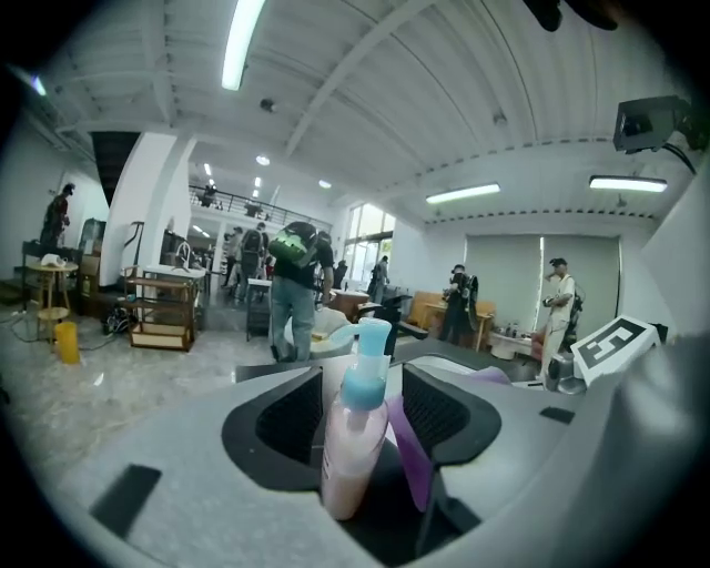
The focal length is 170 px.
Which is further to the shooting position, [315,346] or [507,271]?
[507,271]

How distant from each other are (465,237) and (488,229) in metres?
0.61

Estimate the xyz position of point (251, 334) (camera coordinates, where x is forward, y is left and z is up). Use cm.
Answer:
(214.0, 161.3, -72.1)

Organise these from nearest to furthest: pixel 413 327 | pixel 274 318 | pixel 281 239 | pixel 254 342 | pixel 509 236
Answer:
pixel 413 327, pixel 281 239, pixel 274 318, pixel 254 342, pixel 509 236

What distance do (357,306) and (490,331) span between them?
2806 mm

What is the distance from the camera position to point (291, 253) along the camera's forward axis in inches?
46.98

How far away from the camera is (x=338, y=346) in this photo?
1.69m

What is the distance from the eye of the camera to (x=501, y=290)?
309.5 centimetres

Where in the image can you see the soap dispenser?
(356, 444)

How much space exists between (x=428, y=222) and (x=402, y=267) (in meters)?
1.56

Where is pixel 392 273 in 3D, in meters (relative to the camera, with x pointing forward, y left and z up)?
(5.342, -0.974, 0.378)

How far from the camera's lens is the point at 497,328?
2949 millimetres

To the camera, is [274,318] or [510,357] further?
[510,357]

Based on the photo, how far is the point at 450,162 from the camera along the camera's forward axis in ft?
6.58

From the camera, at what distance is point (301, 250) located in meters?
1.22

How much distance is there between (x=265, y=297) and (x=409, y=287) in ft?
12.23

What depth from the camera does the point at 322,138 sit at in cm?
194.0

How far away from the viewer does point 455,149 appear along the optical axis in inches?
68.08
